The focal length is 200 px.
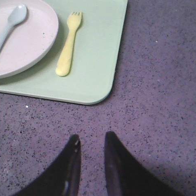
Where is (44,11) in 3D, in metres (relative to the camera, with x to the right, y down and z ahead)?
(-0.101, -0.164, 0.376)

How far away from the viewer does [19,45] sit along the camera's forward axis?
346 mm

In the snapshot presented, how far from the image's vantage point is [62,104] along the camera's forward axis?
29.1 cm

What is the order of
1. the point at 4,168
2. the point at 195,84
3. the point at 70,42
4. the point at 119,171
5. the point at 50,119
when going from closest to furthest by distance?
the point at 119,171
the point at 4,168
the point at 50,119
the point at 195,84
the point at 70,42

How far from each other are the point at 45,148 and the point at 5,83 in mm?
125

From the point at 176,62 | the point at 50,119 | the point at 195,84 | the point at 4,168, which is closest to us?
the point at 4,168

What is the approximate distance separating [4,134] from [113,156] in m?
0.226

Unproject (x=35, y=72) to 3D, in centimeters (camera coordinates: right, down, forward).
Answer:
(-10.0, -4.1, 32.1)

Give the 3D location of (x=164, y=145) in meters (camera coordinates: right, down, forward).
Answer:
(0.082, 0.059, 0.255)

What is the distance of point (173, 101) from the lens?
287 mm

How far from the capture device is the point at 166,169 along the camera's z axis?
24.1cm

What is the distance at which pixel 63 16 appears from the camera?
39.2 cm

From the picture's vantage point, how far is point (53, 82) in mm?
309

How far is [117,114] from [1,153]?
0.518ft

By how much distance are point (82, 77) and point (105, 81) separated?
3.8 cm

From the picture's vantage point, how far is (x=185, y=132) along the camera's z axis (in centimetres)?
26.3

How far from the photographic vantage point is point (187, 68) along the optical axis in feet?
1.036

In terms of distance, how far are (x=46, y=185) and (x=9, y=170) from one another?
209 millimetres

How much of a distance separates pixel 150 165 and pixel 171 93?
0.354 feet

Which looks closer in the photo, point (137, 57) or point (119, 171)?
point (119, 171)

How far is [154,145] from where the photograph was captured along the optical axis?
25.5 cm

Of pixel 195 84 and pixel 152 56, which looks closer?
pixel 195 84

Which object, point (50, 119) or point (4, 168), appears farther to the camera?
point (50, 119)
